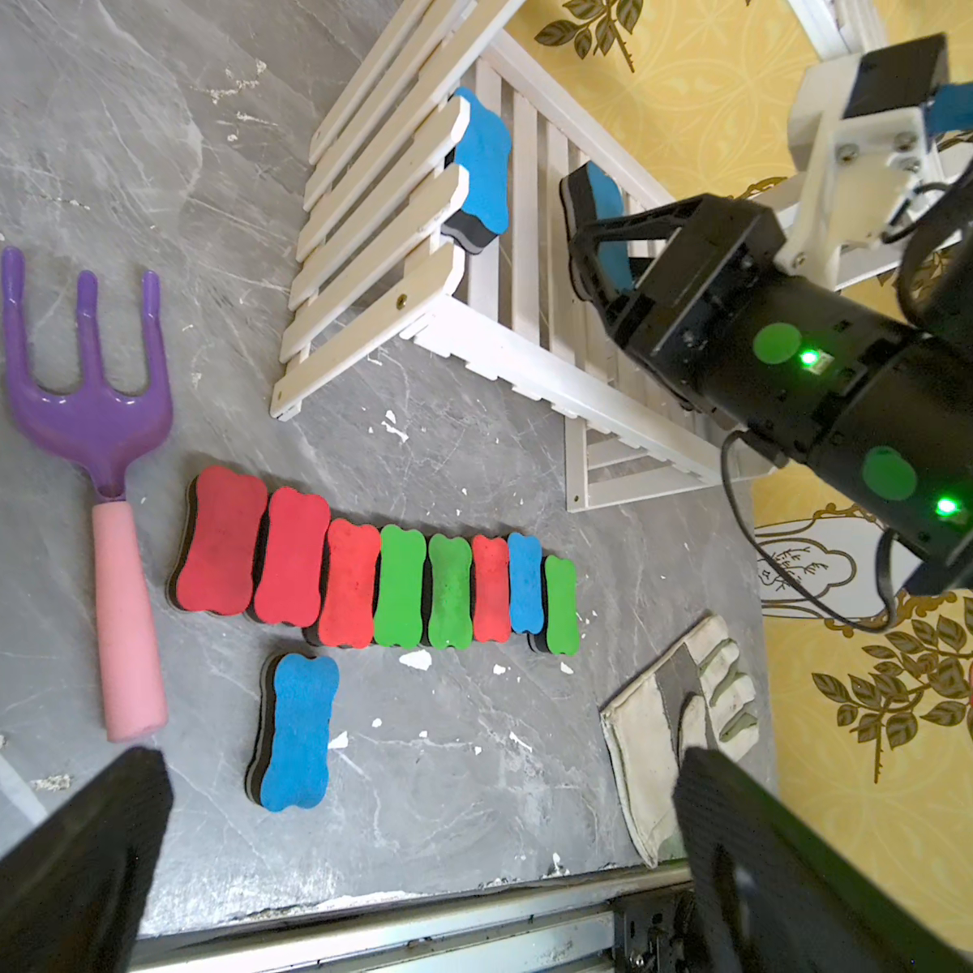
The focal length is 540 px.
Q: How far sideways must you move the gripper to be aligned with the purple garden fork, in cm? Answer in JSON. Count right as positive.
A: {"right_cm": -16}
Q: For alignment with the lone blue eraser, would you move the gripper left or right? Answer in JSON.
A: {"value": "left"}
